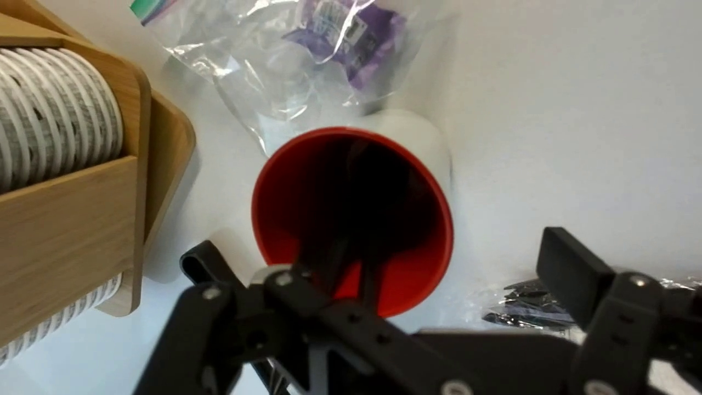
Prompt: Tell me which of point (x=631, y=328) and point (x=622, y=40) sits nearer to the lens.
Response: point (x=631, y=328)

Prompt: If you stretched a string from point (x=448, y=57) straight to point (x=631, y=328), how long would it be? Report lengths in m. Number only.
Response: 0.186

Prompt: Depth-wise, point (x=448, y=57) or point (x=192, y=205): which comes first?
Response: point (x=448, y=57)

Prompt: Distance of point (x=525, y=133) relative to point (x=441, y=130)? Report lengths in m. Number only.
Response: 0.049

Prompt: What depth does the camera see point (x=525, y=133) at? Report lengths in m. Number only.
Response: 0.239

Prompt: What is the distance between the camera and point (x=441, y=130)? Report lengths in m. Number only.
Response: 0.252

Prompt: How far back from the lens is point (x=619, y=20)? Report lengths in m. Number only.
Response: 0.207

